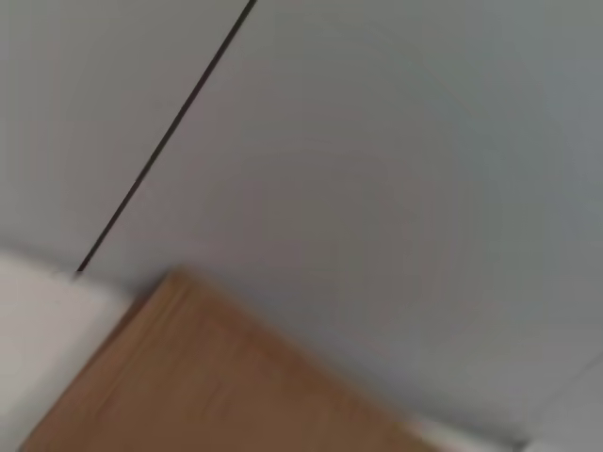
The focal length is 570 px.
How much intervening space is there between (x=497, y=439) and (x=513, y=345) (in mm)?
116

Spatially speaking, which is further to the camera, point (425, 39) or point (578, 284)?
point (578, 284)

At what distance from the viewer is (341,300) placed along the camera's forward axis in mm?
390

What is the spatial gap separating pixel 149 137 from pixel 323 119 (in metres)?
0.096

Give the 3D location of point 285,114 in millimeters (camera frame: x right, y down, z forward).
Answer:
(-5, -62, 313)

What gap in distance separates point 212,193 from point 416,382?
0.761 ft

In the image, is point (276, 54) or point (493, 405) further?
point (493, 405)

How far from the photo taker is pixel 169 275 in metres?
0.360

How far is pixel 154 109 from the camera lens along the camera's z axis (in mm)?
306

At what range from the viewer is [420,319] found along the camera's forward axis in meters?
0.409

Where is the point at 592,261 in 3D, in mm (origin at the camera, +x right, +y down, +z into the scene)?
(206, 23, 402)

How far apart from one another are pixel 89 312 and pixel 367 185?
0.610ft

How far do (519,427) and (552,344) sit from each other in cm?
10.0

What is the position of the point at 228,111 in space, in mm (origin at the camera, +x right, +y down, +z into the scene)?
(-36, -63, 309)

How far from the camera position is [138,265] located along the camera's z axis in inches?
13.96

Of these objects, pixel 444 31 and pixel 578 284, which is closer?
pixel 444 31

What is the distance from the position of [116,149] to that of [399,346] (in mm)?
242

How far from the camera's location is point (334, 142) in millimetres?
325

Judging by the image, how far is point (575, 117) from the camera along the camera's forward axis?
0.337 meters

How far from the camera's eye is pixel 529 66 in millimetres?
314

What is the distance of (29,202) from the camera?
1.093ft
